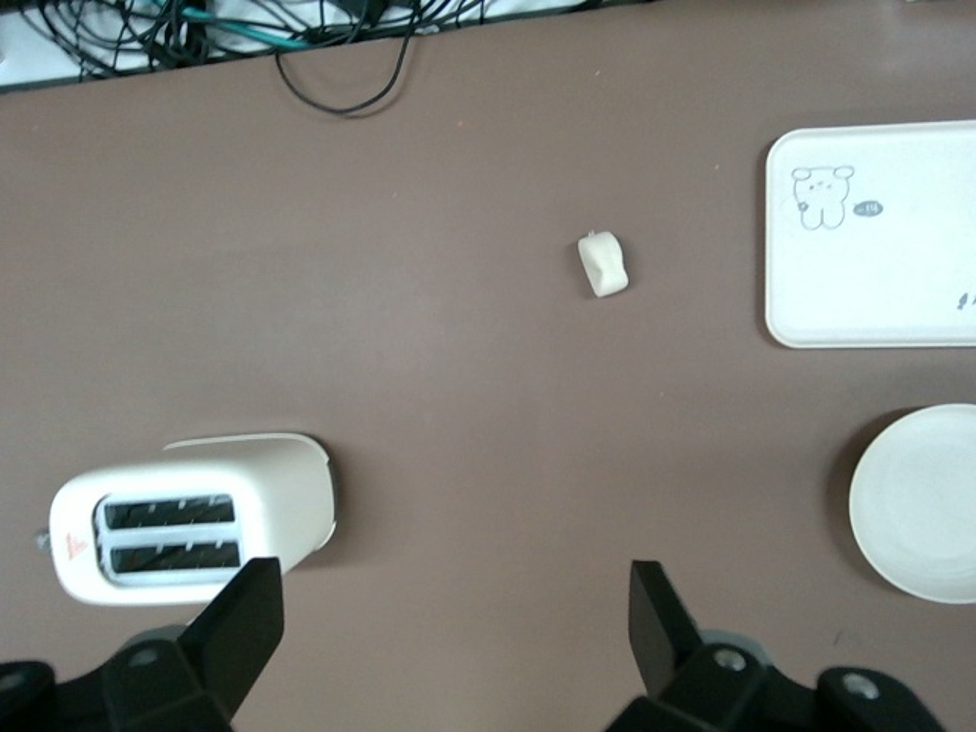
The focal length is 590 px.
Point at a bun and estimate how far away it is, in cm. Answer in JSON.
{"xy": [606, 264], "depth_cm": 60.9}
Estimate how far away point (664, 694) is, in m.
0.09
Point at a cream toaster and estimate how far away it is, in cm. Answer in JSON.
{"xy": [191, 520], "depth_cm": 56.2}
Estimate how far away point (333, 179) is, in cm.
66.5
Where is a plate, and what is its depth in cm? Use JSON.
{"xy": [923, 523], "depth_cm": 60.0}
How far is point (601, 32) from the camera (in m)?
0.62
